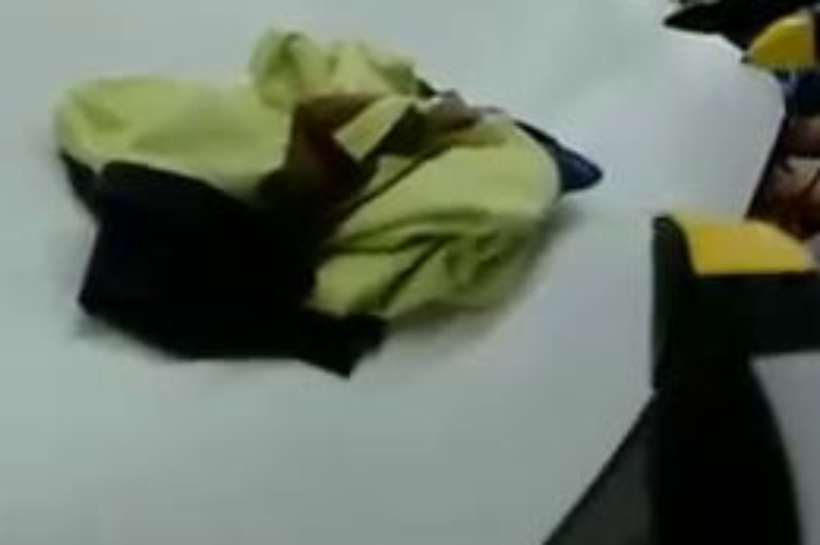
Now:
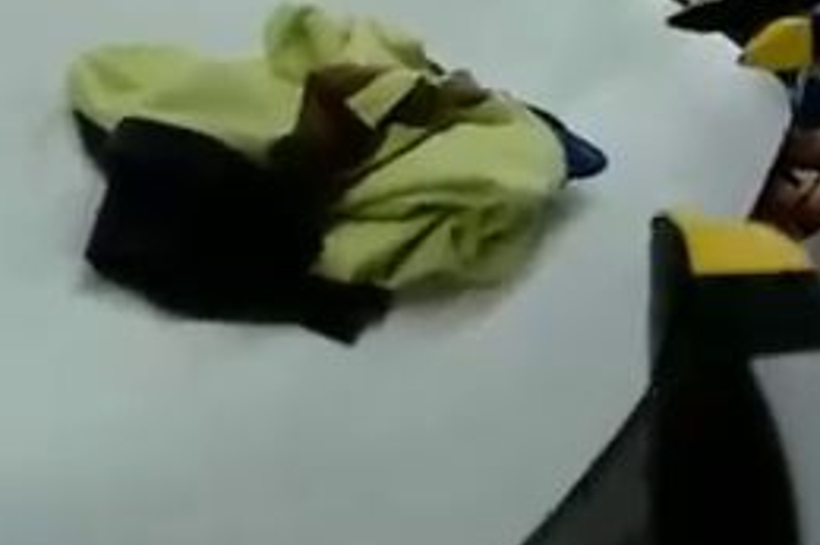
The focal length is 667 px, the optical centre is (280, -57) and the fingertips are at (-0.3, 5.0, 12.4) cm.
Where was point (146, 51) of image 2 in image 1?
[134, 85]
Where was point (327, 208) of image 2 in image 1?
[319, 242]
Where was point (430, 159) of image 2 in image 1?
[421, 187]
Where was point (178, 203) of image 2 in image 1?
[168, 245]
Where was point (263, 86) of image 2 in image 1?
[252, 116]
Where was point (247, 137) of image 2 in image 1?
[235, 176]
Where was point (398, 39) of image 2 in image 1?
[388, 61]
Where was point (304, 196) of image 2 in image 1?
[295, 232]
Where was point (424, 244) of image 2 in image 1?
[418, 273]
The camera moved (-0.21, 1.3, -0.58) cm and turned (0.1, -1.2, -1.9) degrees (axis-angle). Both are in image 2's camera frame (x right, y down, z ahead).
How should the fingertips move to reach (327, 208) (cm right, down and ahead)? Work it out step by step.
In image 1: (319, 242)
Lens distortion: too large to triangulate
Depth ≈ 23.8 cm
Right of the camera ≈ 1.8 cm
Down from the camera ≈ 10.0 cm
From the fingertips = (right, down, depth) − fingertips = (1.8, 10.0, 23.8) − (-0.3, 5.0, 12.4) = (2.1, 5.0, 11.4) cm
Would closing now pinch that exact spot? no
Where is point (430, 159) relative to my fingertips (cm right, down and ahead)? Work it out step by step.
In image 1: (421, 187)
Lens distortion: too large to triangulate
Depth ≈ 25.8 cm
Right of the camera ≈ 6.2 cm
Down from the camera ≈ 8.8 cm
From the fingertips = (right, down, depth) − fingertips = (6.2, 8.8, 25.8) − (-0.3, 5.0, 12.4) = (6.5, 3.8, 13.4) cm
Would closing now pinch that exact spot? no
